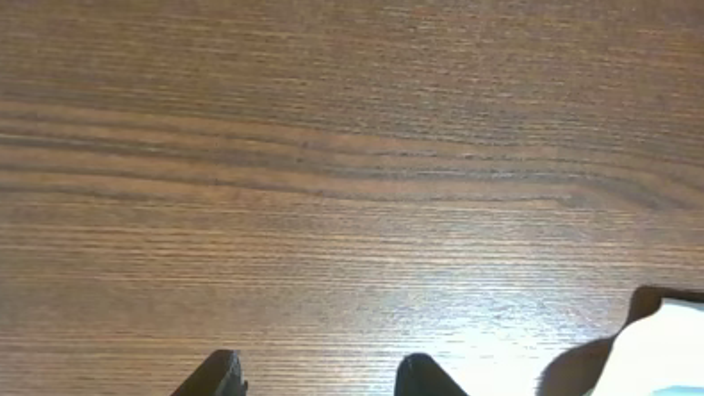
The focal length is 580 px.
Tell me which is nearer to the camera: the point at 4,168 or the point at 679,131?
the point at 4,168

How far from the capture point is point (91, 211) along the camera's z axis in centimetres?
23.9

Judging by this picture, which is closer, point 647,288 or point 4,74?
point 4,74

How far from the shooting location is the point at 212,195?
0.809 ft

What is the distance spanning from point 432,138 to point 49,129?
6.44 inches

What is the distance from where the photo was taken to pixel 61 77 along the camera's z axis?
22.9cm

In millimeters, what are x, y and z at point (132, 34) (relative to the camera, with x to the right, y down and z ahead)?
(-91, -68, 231)

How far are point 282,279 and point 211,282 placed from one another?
0.031m

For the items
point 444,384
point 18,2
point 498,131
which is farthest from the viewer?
point 498,131

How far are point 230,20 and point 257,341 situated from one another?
14.1cm

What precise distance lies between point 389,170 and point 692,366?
177 millimetres

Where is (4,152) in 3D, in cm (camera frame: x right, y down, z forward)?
(-14.4, -1.9, 22.9)

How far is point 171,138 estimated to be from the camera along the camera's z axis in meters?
0.240

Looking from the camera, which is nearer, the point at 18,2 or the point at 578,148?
the point at 18,2

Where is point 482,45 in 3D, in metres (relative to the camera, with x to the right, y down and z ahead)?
(0.057, -0.068, 0.258)

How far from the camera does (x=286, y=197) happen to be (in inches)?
9.92

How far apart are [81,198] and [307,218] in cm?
9.6

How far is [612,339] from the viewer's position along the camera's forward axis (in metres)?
0.290

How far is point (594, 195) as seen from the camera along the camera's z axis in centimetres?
27.7

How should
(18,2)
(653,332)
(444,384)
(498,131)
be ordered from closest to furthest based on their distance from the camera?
(444,384), (18,2), (498,131), (653,332)

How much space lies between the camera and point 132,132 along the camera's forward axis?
23.7 cm

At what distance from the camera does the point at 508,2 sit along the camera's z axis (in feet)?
0.843

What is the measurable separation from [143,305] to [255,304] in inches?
1.91
